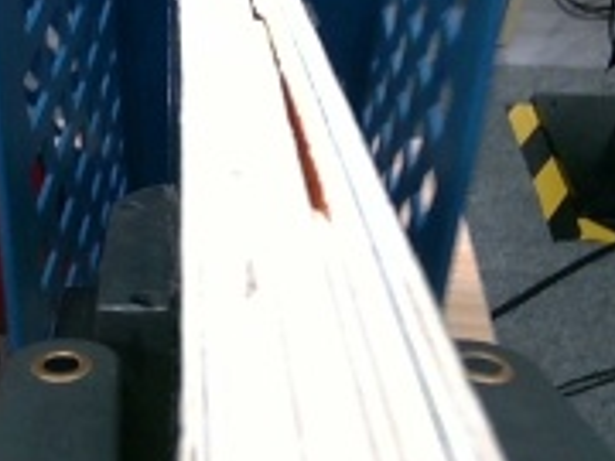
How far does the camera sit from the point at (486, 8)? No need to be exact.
0.12 m.

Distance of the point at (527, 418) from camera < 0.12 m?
Yep.

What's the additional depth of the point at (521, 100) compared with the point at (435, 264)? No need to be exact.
1.29 m.

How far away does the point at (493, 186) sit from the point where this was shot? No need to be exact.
1.28 m.

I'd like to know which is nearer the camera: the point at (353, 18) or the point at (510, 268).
The point at (353, 18).

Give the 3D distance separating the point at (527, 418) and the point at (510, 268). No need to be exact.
1.12 m.

